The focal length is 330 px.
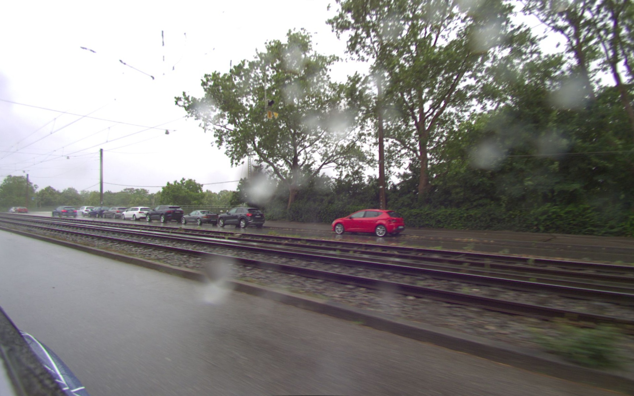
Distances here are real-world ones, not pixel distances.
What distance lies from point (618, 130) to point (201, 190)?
5176 cm

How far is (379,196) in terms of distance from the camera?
25.8 metres

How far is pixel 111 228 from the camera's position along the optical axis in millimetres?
19831

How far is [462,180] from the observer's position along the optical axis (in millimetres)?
22677

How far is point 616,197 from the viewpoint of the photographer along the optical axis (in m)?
16.6

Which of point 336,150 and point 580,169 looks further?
point 336,150

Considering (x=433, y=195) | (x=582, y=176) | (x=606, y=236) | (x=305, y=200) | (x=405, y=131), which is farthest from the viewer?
(x=305, y=200)

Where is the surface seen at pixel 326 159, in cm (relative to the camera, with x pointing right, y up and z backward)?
(142, 351, -3208)

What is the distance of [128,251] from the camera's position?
9.52 m

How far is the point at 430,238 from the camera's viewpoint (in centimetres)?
1733

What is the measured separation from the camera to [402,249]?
10027 mm

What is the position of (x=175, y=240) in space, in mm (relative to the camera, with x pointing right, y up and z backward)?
(-5217, -1620, -12563)

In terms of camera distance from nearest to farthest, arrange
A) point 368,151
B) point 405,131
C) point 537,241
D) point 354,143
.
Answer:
point 537,241 < point 405,131 < point 354,143 < point 368,151

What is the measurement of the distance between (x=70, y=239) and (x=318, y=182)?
67.6 feet

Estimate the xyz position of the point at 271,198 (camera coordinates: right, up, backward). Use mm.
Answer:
(-3912, -119, -32070)

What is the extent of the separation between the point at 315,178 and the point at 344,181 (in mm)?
6085

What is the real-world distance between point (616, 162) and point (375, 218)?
451 inches

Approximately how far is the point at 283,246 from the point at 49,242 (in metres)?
9.36

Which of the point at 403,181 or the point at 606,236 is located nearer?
the point at 606,236

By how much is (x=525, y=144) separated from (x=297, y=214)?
57.8 ft

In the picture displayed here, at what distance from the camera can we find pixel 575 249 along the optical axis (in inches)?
658

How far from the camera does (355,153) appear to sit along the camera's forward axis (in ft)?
107

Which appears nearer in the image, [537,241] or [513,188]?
[537,241]
